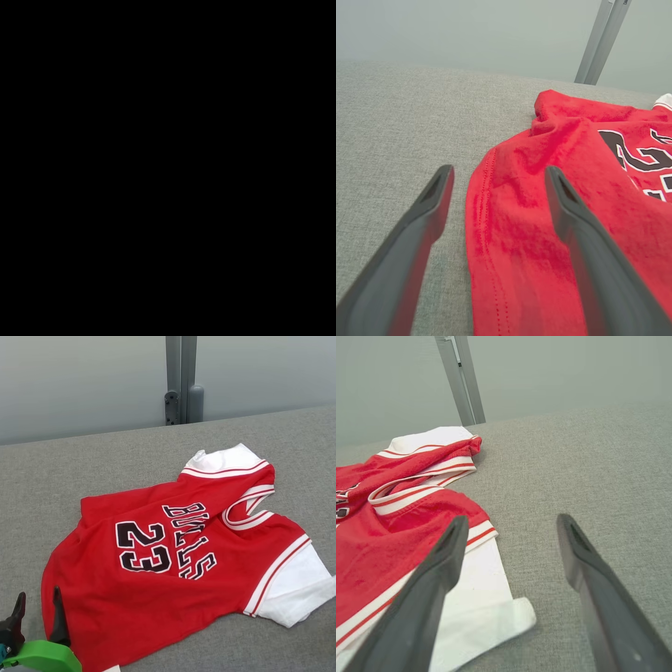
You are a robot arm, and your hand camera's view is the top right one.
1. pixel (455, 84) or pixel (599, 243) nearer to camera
pixel (599, 243)
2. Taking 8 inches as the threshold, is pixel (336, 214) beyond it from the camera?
no
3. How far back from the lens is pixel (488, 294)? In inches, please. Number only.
4.9
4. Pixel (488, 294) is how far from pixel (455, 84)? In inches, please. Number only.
10.9
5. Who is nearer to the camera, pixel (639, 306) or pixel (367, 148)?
pixel (639, 306)
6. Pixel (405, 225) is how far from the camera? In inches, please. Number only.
2.8
